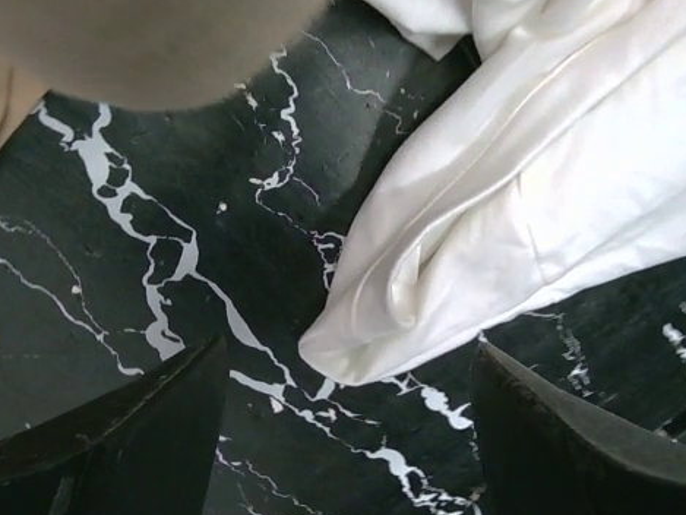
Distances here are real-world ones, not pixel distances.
Q: Compute the norm of the vector from the spot at pixel 601,271 to the spot at pixel 379,37.
A: 108 mm
Q: Please compute the straight-line distance between the spot at pixel 92,117 and the spot at pixel 432,75.
A: 115 mm
Q: Tell me the distance between the camera and the spot at pixel 432,75.
A: 201 mm
Q: I need to know which is nearer the camera, the spot at pixel 373,280 or the spot at pixel 685,309.
A: the spot at pixel 373,280
